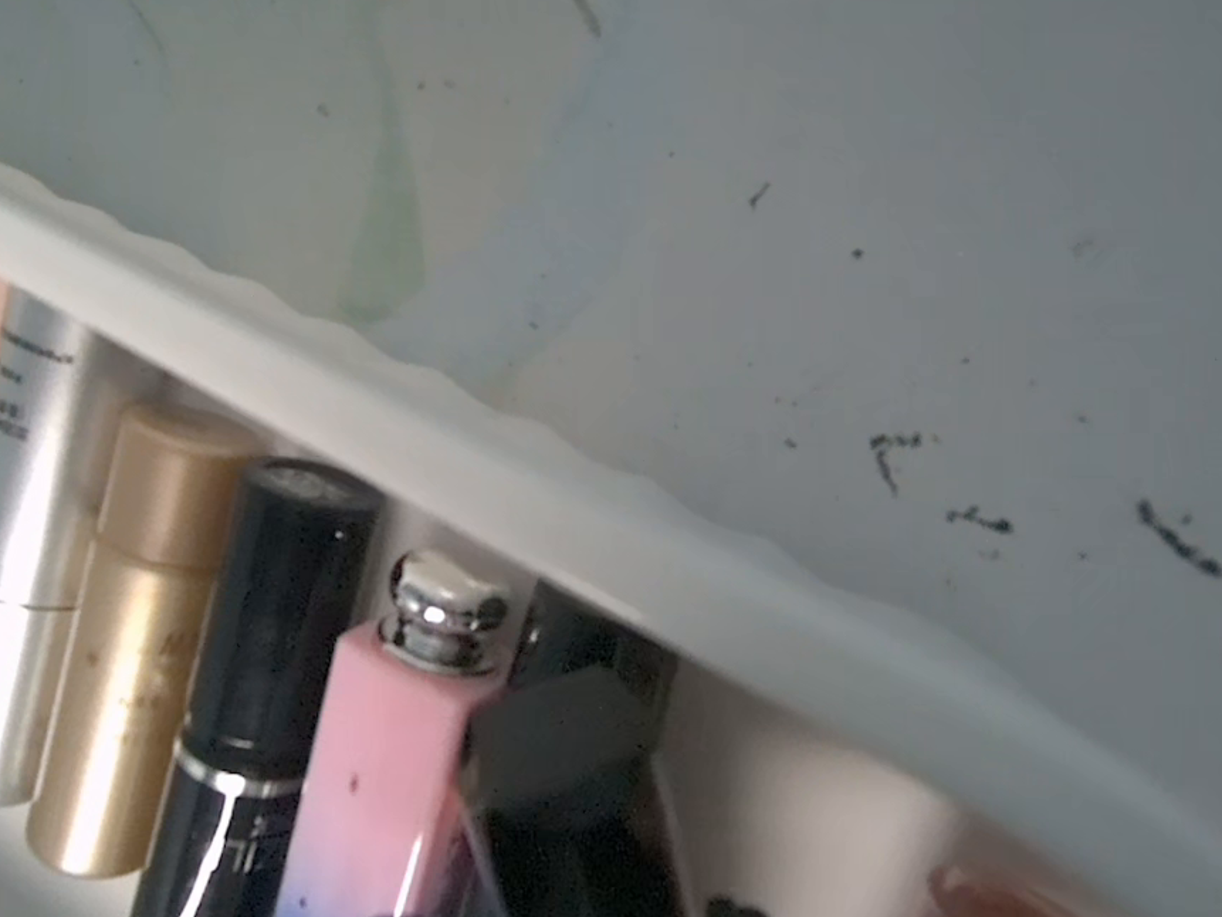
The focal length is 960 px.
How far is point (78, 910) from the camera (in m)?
0.173
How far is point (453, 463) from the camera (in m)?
0.071
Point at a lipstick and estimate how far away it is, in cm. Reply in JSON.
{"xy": [304, 508], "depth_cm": 12.8}
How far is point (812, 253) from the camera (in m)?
0.121
